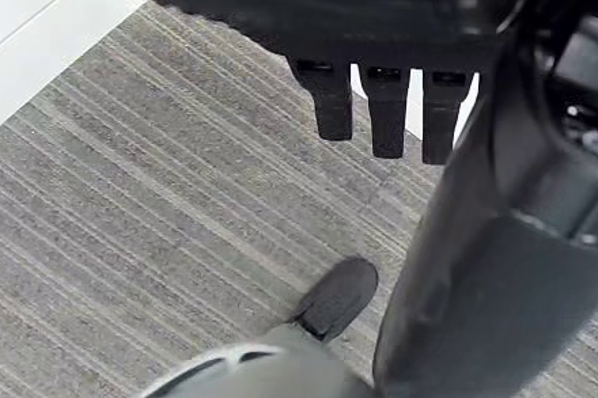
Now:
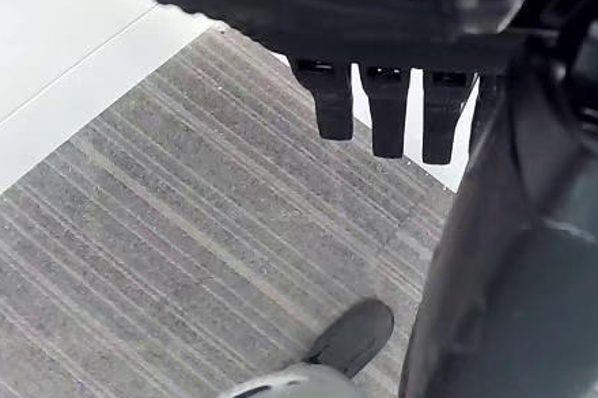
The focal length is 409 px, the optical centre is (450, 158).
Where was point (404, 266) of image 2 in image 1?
[387, 225]
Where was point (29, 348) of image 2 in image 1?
[5, 316]
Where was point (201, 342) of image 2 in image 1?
[184, 305]
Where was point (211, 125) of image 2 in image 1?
[179, 84]
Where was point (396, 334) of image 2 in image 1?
[381, 290]
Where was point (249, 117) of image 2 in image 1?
[219, 76]
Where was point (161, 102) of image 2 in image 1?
[124, 60]
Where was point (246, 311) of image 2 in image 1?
[228, 272]
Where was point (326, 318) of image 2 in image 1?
[311, 277]
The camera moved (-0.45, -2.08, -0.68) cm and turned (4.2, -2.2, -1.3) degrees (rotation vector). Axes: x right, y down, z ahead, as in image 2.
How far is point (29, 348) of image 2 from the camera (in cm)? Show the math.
Same point in image 1: (5, 316)
Lens distortion: too large to triangulate
Estimated depth ≈ 50.8 cm
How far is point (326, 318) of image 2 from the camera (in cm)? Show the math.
Same point in image 1: (311, 277)
Lens distortion: small
Corrected for the turn = (311, 277) rotated by (-4.2, 2.2, 1.3) degrees = (322, 305)
Disparity in y = 305 - 318 = -13 px
Pixels from centre = 305 - 158 = 147 px
Depth = (focal length × move down - pixels from centre × move ahead) / disparity = (409 × (-2.08) - 147 × (-0.68)) / (-13) = (-850.72 - (-99.96)) / (-13) = -750.76 / (-13) = 57.8 cm
